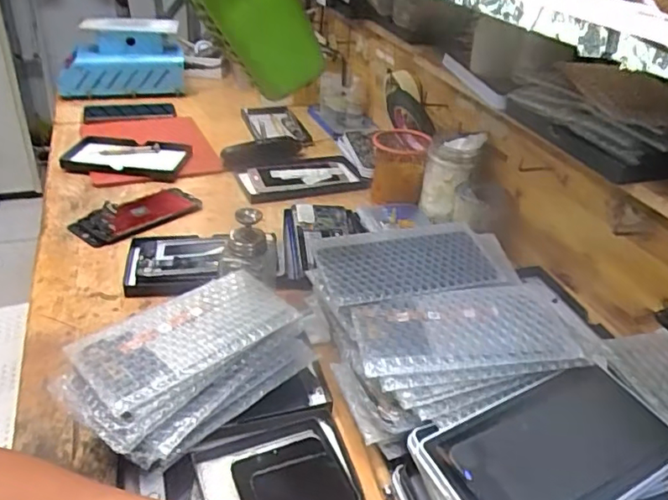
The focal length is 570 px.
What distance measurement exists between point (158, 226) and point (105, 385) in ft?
1.125

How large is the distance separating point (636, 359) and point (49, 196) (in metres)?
0.727

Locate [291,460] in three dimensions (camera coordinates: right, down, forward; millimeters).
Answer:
(-32, 158, 427)

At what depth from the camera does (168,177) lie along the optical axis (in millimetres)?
831

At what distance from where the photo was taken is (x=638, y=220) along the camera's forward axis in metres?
0.567

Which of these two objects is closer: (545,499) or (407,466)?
(545,499)

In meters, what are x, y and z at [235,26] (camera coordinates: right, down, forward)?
(-0.073, -0.166, 0.421)

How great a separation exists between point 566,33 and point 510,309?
0.289 m

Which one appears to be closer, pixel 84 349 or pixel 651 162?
pixel 84 349

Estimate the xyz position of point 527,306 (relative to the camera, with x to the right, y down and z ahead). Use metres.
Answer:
(0.168, 0.049, 0.491)

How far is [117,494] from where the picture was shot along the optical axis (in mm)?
330

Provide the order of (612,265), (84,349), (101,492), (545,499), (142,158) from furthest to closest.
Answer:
(142,158)
(612,265)
(84,349)
(545,499)
(101,492)

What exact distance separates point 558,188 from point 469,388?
1.100 ft

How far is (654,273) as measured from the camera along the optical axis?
0.550 metres

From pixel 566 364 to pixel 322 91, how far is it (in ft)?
2.739

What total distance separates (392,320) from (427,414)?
0.083m

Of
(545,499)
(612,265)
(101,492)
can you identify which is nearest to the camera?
(101,492)

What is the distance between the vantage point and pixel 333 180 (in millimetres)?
896

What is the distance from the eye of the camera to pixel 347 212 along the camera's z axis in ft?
2.628

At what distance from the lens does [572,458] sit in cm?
41.3

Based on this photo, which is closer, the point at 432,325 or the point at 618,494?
the point at 618,494

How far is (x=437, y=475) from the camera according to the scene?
392 mm

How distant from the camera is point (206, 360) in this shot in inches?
17.20
